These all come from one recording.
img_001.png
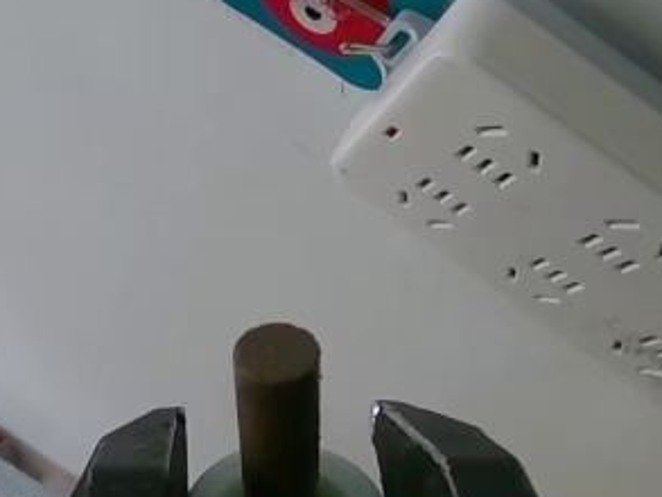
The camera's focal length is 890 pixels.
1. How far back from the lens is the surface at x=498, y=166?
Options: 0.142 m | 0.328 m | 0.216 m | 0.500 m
0.216 m
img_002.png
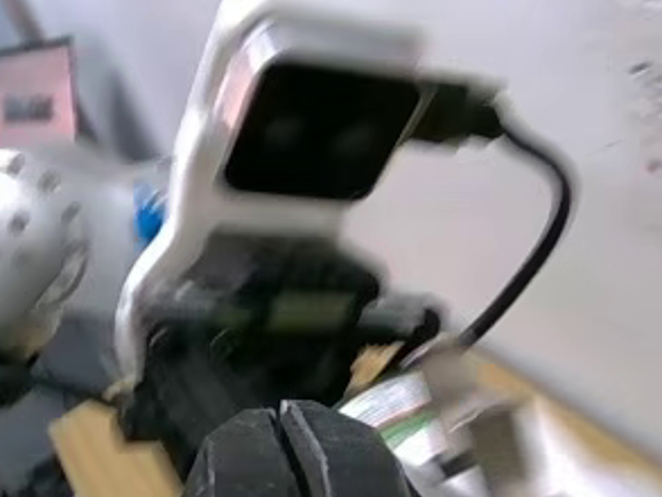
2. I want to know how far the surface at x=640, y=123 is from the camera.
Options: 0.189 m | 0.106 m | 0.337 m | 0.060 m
0.337 m
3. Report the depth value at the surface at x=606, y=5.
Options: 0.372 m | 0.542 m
0.372 m
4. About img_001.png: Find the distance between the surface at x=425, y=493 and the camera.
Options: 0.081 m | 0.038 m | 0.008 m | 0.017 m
0.081 m
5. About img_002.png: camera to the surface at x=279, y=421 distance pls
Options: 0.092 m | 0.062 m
0.092 m
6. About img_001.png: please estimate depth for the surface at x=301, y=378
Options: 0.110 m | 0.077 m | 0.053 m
0.077 m
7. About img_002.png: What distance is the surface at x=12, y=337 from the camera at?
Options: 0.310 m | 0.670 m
0.310 m
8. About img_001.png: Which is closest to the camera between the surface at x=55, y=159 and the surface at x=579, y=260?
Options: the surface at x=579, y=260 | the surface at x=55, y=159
the surface at x=579, y=260
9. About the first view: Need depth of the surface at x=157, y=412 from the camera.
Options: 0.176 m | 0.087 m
0.087 m
